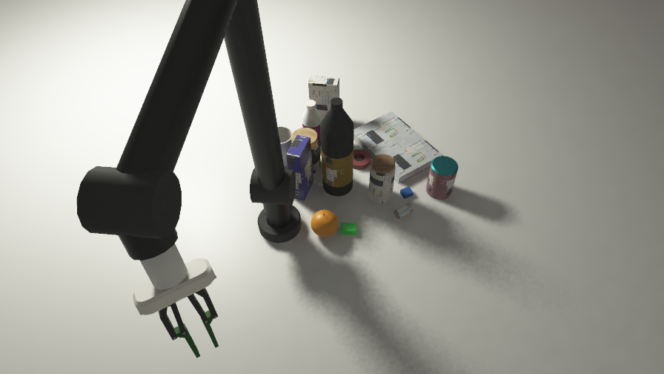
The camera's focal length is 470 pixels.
Operator: From where this photo was taken, how far away is the spot at (186, 258)? I need it in meters. Number only.
Robot: 1.22
Operator: Could you estimate how far the can @ (442, 177) is from the camera? I need it in meters. Number only.
Robot: 1.26
Operator: Estimate the camera's range to the book @ (396, 145). I need it in meters. Number only.
Robot: 1.45
Operator: Between the spot at (153, 234) and the spot at (269, 260), how much farther out is the latter? I need it in meters. Number only.
Robot: 0.63
Operator: What's the distance to the battery @ (403, 210) from the camera position? I need it in meters. Number only.
Robot: 1.28
